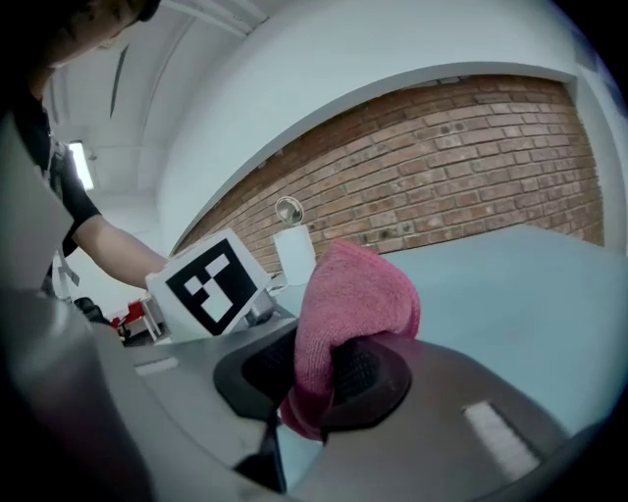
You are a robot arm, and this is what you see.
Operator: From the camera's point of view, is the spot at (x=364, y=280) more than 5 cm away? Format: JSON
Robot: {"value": true}
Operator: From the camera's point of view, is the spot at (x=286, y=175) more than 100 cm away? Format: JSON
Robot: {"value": false}
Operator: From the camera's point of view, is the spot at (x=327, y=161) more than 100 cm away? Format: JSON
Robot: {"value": false}
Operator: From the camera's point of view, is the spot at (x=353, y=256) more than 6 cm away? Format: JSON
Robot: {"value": true}
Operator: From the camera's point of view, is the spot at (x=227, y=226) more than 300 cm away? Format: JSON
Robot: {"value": false}
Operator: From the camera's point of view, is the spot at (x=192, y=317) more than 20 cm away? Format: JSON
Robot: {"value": false}
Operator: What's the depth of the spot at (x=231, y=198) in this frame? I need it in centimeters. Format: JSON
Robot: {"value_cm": 102.8}
